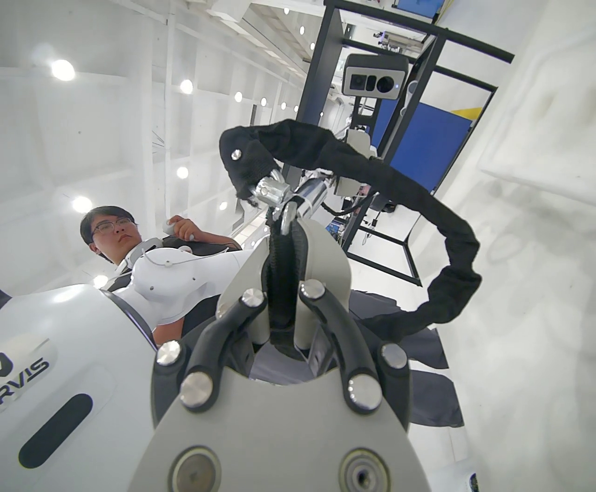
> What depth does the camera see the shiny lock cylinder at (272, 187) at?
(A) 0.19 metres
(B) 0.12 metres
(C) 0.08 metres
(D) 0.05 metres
(B)
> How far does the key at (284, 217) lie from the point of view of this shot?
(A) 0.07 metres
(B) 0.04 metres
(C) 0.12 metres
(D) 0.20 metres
(C)
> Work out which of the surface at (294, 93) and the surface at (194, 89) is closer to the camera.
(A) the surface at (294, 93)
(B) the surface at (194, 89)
(B)
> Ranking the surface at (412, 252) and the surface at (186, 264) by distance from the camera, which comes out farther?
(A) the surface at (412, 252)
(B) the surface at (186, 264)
(A)
